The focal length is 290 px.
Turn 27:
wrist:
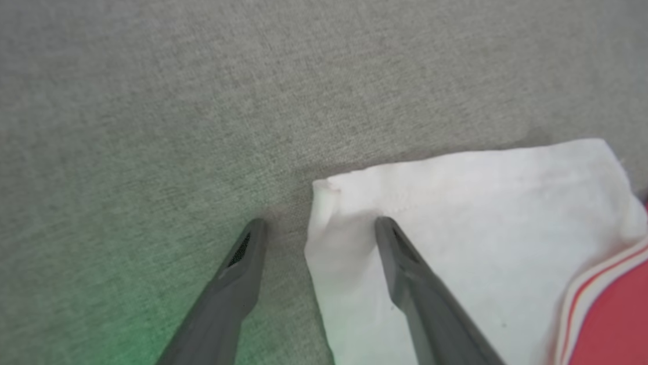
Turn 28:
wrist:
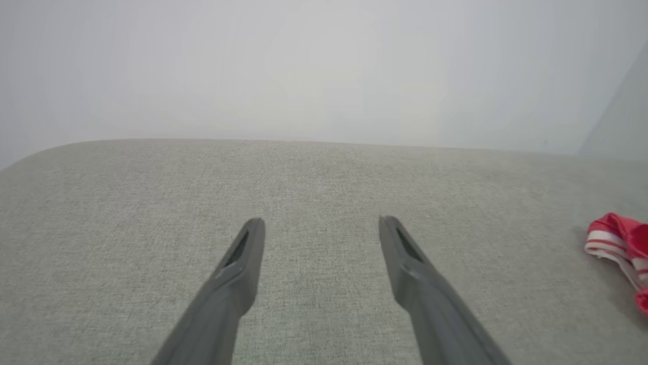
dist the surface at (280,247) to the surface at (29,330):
15.1cm.
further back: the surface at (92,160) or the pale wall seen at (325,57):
The pale wall seen at (325,57).
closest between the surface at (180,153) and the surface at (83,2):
The surface at (180,153).
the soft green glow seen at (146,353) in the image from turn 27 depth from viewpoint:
10.0cm.
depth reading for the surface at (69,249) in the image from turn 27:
9.7cm.
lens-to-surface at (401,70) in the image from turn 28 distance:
51.0cm.
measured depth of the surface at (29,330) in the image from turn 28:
15.5cm.
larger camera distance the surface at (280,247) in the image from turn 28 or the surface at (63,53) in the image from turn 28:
The surface at (63,53) in the image from turn 28.
